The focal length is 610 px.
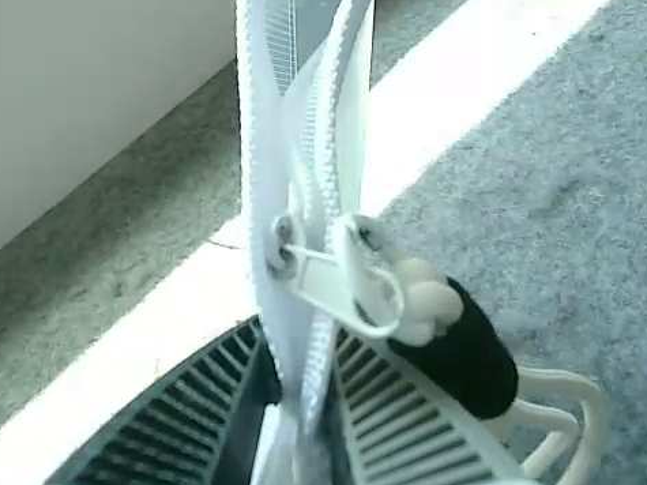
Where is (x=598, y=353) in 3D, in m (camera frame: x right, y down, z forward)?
(0.113, 0.046, 0.260)

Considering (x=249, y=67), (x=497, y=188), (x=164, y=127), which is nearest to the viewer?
(x=249, y=67)

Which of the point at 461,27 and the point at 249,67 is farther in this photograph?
the point at 461,27

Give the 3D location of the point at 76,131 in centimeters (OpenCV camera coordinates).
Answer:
(-18.9, -8.5, 46.7)

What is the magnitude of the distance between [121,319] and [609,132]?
29.5cm

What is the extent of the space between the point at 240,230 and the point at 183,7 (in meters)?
0.213

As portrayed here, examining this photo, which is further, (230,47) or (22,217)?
(230,47)

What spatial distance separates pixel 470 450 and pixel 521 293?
0.209 m

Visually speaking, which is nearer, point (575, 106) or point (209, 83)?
point (575, 106)

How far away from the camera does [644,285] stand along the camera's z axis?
0.272 metres

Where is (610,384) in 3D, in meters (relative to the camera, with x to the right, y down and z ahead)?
(0.114, 0.056, 0.251)

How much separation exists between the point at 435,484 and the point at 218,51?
1.588ft

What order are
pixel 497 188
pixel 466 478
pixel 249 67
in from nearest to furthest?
pixel 466 478 → pixel 249 67 → pixel 497 188

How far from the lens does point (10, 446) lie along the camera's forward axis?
33.6 cm

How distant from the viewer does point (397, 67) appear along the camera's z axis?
43.8 cm

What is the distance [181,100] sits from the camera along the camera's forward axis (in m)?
0.514

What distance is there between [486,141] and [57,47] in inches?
12.02

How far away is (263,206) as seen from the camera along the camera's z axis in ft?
0.370

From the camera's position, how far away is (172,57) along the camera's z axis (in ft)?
1.622

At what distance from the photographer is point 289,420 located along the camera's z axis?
12.5 centimetres

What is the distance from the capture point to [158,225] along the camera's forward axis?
416mm

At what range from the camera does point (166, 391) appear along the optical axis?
0.106 metres
